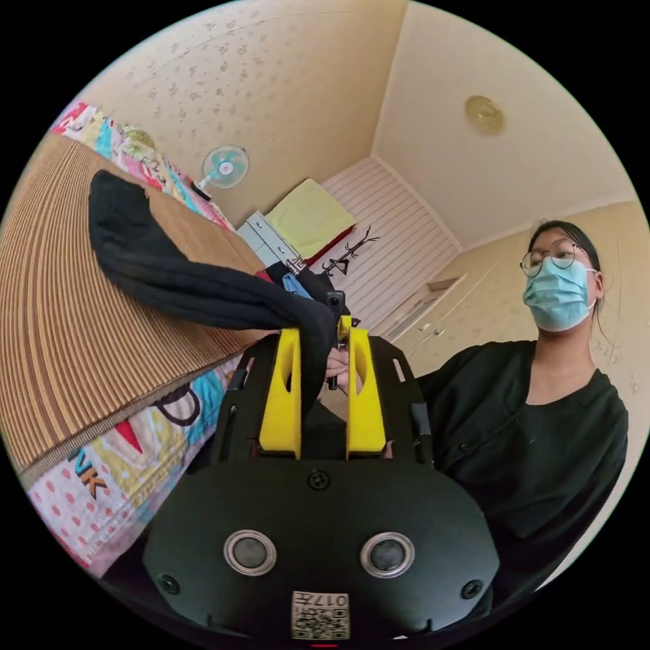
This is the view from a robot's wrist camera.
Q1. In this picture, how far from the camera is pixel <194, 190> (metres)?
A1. Looks like 0.9 m.

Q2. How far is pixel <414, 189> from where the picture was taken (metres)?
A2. Looks like 2.3 m.

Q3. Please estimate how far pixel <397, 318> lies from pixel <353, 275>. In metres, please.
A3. Straight line: 0.9 m.

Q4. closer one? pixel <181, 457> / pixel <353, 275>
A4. Pixel <181, 457> is closer to the camera.

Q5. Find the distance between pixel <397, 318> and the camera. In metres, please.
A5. Maybe 2.6 m.

